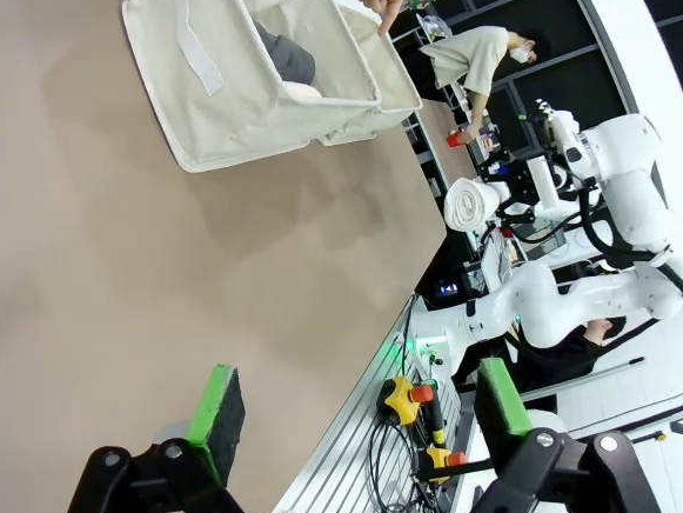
distance from camera to point <446, 162> (cm)?
approximately 202 cm
Quick one: depth of point <459, 153> (cm)?
approximately 240 cm
How much farther away does point <167, 167> sit than point <114, 405> (cm)?
approximately 12 cm
Give me the depth of point <601, 404>. In cm, please.
approximately 274 cm
